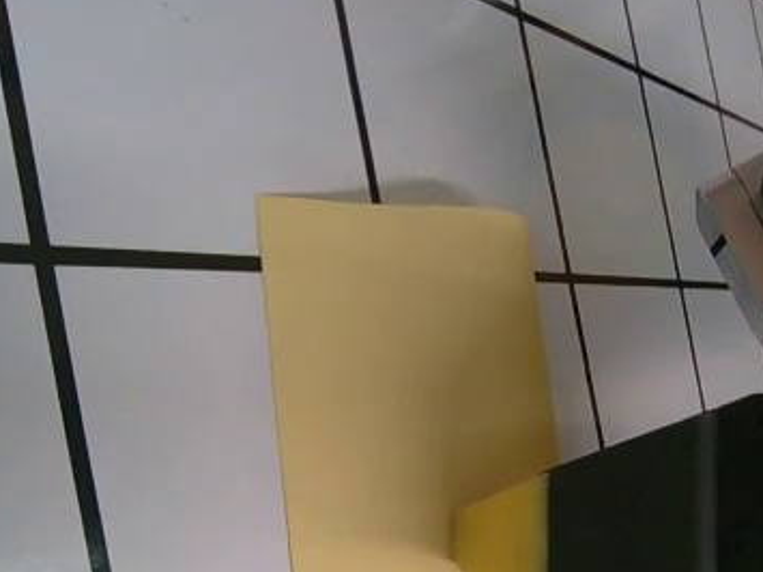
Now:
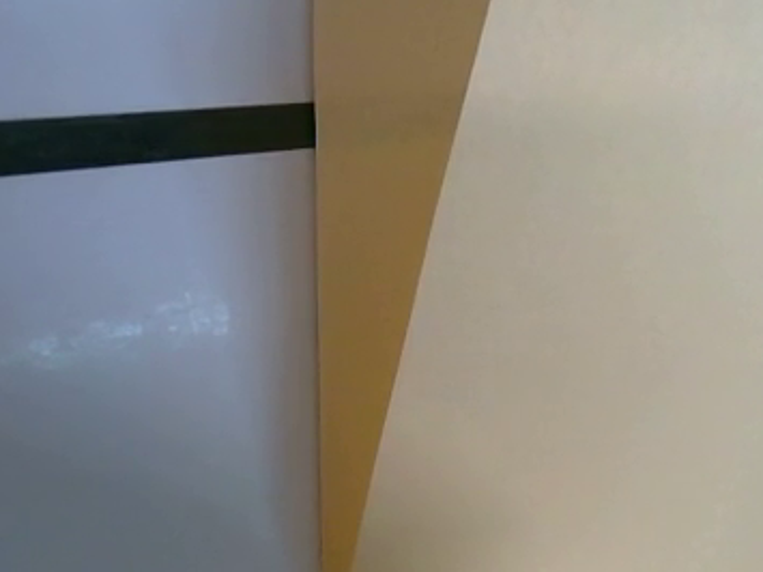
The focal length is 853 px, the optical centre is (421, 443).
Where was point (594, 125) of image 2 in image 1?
[396, 275]
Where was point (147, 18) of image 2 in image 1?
[244, 226]
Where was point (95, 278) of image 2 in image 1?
[229, 307]
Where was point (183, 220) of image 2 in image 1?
[255, 292]
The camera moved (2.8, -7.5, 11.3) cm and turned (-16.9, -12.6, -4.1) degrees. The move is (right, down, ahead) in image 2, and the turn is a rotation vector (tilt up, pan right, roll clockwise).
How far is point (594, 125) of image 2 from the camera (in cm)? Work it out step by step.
Match in image 1: (396, 275)
Lens distortion: small
Without the rotation = (396, 275) rotated by (16.9, 12.6, 4.1) degrees = (619, -13)
Parallax in y = -13 - 125 = -138 px
Pixels from centre = -13 - 443 = -456 px
Depth = (focal length * move down - pixels from centre * move ahead) / parallax = (853 * (-7.5) - (-456) * 11.3) / (-138) = (-6397.5 - (-5152.8)) / (-138) = -1244.7 / (-138) = 9.0 cm
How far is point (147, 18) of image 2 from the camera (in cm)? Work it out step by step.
Match in image 1: (244, 226)
Lens distortion: small
Without the rotation = (244, 226) rotated by (16.9, 12.6, 4.1) degrees = (452, -73)
Parallax in x = 452 - 147 = 305 px
Pixels from centre = 452 - 421 = 31 px
Depth = (focal length * move right - pixels from centre * move ahead) / parallax = (853 * 2.8 - 31 * 11.3) / 305 = (2388.4 - 350.3) / 305 = 2038.1 / 305 = 6.7 cm
